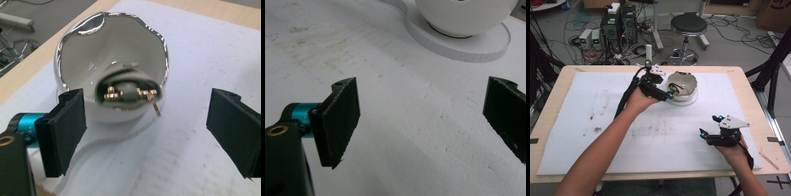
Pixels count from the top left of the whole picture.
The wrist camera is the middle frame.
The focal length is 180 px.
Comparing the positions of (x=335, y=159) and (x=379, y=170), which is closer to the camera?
(x=335, y=159)

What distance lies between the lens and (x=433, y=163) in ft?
0.458

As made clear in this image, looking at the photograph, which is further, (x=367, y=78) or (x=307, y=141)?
(x=367, y=78)

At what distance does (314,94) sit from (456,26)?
176mm

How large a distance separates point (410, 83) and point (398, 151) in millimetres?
79

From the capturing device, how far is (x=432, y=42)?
0.758ft

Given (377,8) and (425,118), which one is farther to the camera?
(377,8)

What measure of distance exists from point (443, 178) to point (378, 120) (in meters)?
0.073

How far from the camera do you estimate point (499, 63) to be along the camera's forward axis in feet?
0.780

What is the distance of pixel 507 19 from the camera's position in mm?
339

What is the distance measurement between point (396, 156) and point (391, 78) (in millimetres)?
88

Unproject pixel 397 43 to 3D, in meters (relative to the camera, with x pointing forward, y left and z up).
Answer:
(0.240, -0.003, 0.073)

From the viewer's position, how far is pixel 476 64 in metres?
0.229

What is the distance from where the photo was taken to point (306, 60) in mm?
200

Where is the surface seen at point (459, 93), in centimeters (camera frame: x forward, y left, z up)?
(19.3, -7.1, 0.5)

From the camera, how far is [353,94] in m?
0.107

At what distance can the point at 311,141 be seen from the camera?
0.134m
